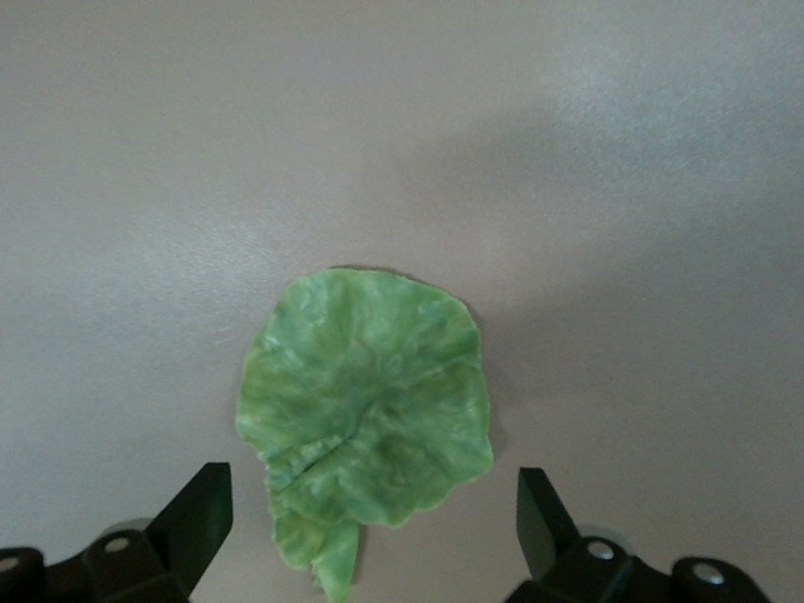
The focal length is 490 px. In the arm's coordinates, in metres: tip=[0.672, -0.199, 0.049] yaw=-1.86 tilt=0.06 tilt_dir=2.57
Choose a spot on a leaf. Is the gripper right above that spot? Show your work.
Leaf: at (364, 402)
Spot straight below the gripper: (383, 437)
Error right in the picture: about -0.008 m
Error up in the picture: about 0.015 m
Picture right, in the arm's axes = (cos(yaw), sin(yaw)) = (cos(-1.86), sin(-1.86)) = (-0.285, -0.958)
Picture up, in the arm's axes = (-sin(yaw), cos(yaw)) = (0.958, -0.285)
Move = error right * picture right + error up * picture up = -0.008 * (-0.285, -0.958) + 0.015 * (0.958, -0.285) = (0.017, 0.003) m
New position = tip + move = (0.672, -0.199) + (0.017, 0.003) = (0.689, -0.196) m
Length of the move = sqrt(0.017^2 + 0.003^2) = 0.017 m
Lined up (within 0.02 m)? 0.017 < 0.02, so yes
